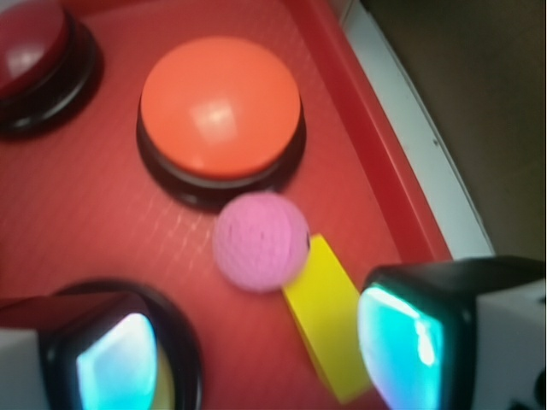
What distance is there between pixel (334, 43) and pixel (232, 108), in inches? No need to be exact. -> 3 in
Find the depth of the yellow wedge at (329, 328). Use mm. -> 118 mm
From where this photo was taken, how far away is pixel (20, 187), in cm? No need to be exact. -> 13 cm
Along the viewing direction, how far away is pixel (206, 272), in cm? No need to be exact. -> 13 cm
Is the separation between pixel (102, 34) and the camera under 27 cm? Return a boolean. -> true
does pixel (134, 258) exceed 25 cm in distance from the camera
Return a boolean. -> false
